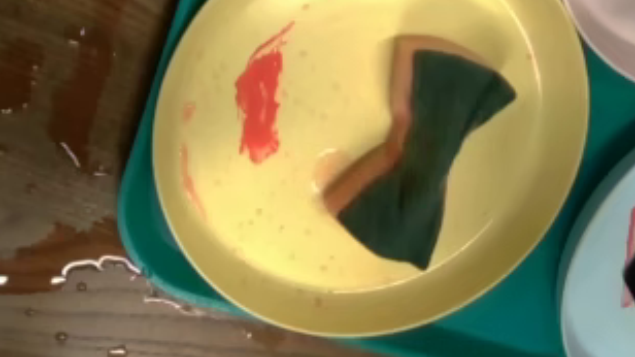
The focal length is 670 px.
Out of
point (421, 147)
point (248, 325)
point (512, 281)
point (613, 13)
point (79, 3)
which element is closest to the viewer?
point (79, 3)

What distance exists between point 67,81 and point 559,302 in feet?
0.85

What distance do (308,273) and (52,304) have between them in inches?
4.82

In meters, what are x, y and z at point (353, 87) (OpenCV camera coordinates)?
(0.015, -0.039, 0.295)

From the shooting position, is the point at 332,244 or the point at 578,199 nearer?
the point at 332,244

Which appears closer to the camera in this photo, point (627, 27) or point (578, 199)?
point (627, 27)

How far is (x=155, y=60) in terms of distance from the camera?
275 mm

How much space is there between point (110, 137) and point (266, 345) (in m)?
0.13

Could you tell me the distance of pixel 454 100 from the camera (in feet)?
0.90

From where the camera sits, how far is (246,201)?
303 millimetres

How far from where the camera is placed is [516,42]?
0.30 m

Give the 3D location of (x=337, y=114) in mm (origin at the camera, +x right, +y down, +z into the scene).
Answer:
(8, -28, 298)

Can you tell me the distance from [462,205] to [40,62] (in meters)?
0.20

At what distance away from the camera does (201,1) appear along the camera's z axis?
0.27 metres

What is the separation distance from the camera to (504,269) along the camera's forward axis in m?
0.33

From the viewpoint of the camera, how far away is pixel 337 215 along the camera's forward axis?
0.29 meters

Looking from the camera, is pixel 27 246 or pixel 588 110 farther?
pixel 588 110

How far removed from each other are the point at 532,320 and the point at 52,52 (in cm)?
27.3

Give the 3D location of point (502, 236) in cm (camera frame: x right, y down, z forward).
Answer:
(8.6, 2.7, 33.1)

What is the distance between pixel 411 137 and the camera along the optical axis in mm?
287

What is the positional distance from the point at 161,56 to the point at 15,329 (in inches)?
5.95

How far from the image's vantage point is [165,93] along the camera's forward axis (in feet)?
0.87

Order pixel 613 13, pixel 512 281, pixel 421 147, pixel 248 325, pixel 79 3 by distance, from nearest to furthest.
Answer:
1. pixel 79 3
2. pixel 421 147
3. pixel 613 13
4. pixel 248 325
5. pixel 512 281
